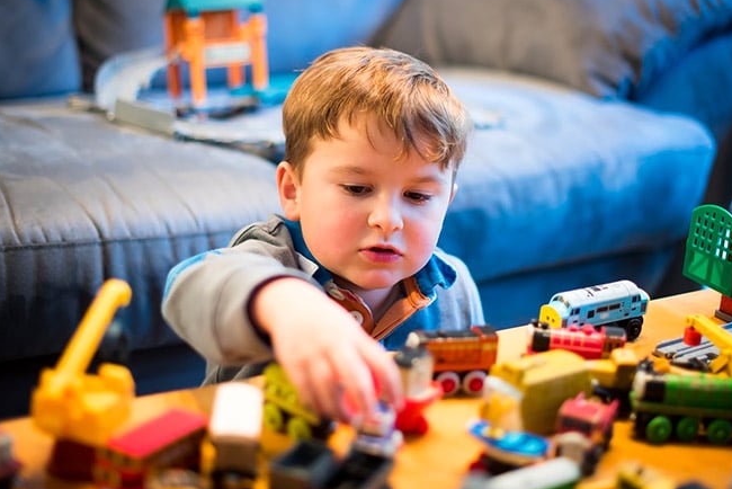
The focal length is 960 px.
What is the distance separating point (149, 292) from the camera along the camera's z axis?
4.04 feet

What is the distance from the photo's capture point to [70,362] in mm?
610

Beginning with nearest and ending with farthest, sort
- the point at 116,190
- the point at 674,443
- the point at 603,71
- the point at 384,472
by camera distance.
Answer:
the point at 384,472 < the point at 674,443 < the point at 116,190 < the point at 603,71

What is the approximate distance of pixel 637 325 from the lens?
85 cm

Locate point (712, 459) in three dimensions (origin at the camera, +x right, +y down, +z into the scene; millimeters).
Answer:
(236, 146, 653)

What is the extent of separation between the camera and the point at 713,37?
195 centimetres

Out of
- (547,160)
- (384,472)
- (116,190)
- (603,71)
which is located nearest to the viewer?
(384,472)

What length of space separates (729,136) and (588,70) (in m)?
0.37

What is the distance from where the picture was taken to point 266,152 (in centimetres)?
145

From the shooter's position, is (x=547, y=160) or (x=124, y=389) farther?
(x=547, y=160)

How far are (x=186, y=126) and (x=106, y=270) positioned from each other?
417 mm

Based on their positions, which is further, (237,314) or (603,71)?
(603,71)

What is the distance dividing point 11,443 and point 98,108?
1.16 m

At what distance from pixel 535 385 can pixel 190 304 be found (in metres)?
0.25

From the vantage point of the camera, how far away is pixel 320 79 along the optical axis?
0.91m

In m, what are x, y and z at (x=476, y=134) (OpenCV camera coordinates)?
(0.19, -0.18, 1.62)

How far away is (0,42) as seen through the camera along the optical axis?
173cm

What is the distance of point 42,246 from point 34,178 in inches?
5.4

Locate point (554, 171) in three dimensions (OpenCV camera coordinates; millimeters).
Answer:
(311, -120, 1583)

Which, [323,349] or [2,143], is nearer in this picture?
[323,349]

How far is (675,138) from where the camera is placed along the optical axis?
1.74m

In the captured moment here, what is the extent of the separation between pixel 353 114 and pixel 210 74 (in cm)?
121

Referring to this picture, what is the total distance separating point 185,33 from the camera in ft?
5.77
